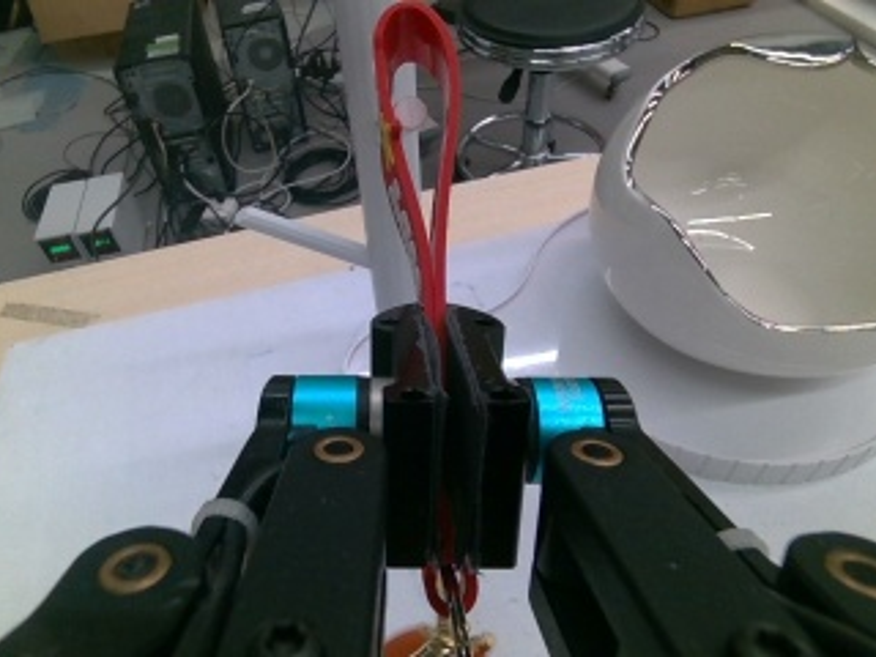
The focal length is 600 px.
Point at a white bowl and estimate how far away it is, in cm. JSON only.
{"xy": [773, 212], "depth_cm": 26.6}
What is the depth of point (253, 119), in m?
1.53
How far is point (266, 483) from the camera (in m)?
0.08
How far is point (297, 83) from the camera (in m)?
1.49
